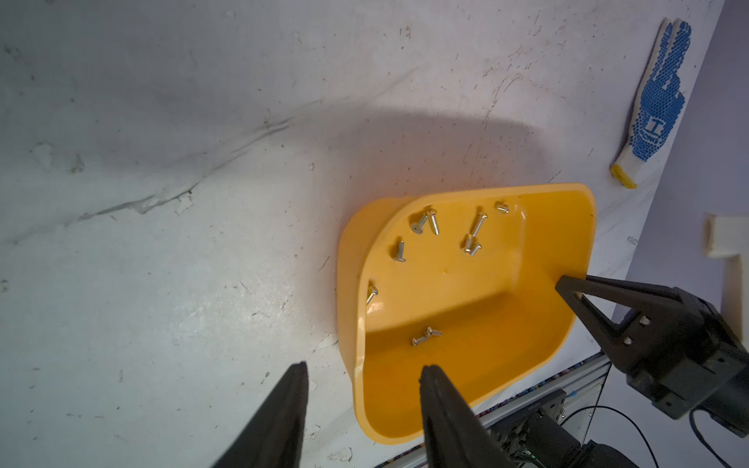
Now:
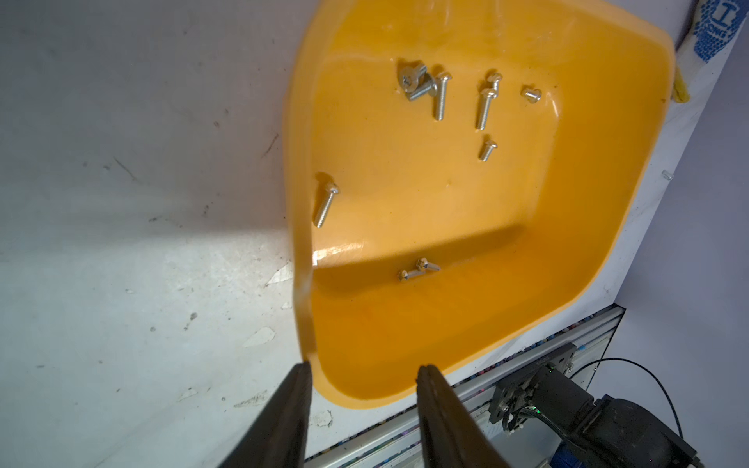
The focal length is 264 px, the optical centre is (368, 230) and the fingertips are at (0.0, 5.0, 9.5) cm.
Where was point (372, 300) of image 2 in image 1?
[391, 361]
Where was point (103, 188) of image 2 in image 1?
[231, 299]
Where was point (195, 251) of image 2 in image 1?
[274, 331]
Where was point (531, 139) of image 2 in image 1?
[502, 234]
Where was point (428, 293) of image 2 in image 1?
[434, 354]
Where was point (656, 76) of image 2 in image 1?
[583, 204]
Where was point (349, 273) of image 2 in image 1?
[374, 340]
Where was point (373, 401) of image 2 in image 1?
[396, 439]
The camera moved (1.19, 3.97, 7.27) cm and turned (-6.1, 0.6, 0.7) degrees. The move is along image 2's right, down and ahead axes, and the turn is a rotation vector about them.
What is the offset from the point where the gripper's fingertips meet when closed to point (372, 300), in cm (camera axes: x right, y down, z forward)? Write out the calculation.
In image 1: (391, 361)
Lens distortion: small, but non-square pixels can throw off triangulation
Estimated depth ≈ 17.5 cm
Right of the camera ≈ 0.3 cm
Down from the camera ≈ 4.3 cm
From the fingertips = (right, down, depth) − fingertips = (0.3, 4.3, 17.5) − (0.0, 5.0, 9.5) = (0.3, -0.7, 8.0) cm
Between the fingers? no
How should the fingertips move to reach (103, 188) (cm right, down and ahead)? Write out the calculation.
In image 1: (231, 299)
Lens distortion: small
Without the rotation = (231, 299) rotated by (6.1, -0.6, -0.7) degrees = (231, 272)
Parallax in x = 231 − 103 = 128 px
Pixels from centre = 231 − 368 = -137 px
Depth = (focal length × move right − pixels from centre × move ahead) ÷ parallax = (264 × 1.19 − (-137) × 7.27) ÷ 128 = (314.16 − (-995.99)) ÷ 128 = 1310.15 ÷ 128 = 10.2 cm
Right of the camera = (x − centre x) × depth ÷ focal length = (103 − 368) × 10.2 ÷ 264 = -10.2 cm
Down from the camera = (y − centre y) × depth ÷ focal length = (188 − 230) × 10.2 ÷ 264 = -1.6 cm
From the fingertips = (right, down, depth) − fingertips = (-10.2, -1.6, 10.2) − (0.0, 5.0, 9.5) = (-10.2, -6.6, 0.7) cm
Between the fingers? no
